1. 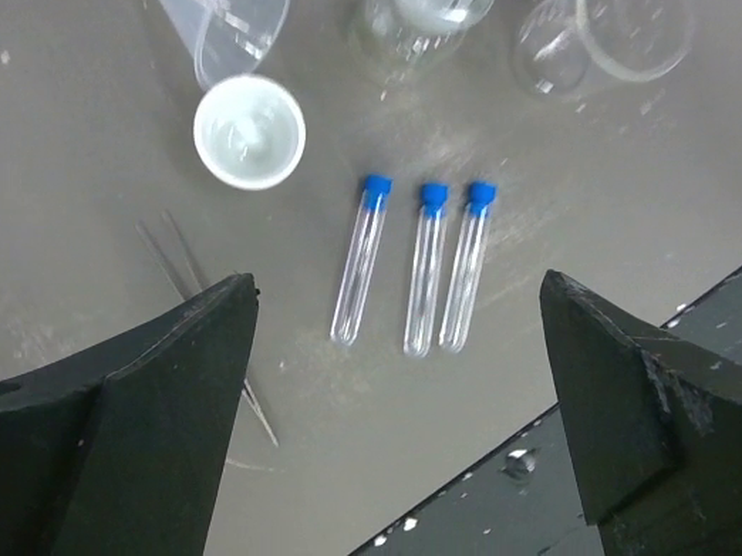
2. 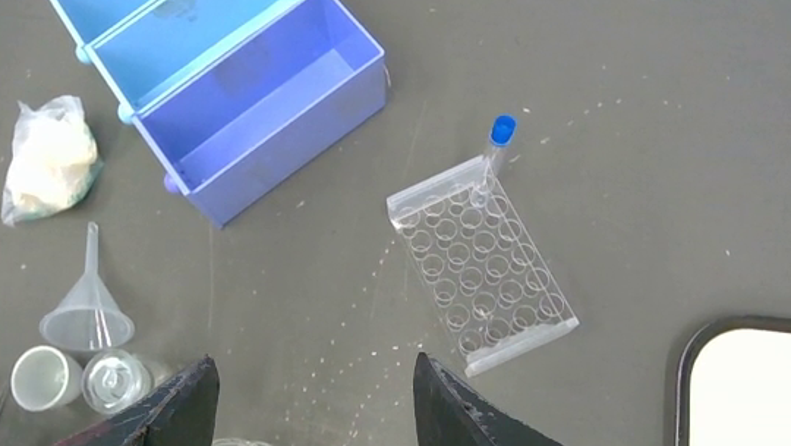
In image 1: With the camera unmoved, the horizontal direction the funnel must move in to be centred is right.
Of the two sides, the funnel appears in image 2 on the left.
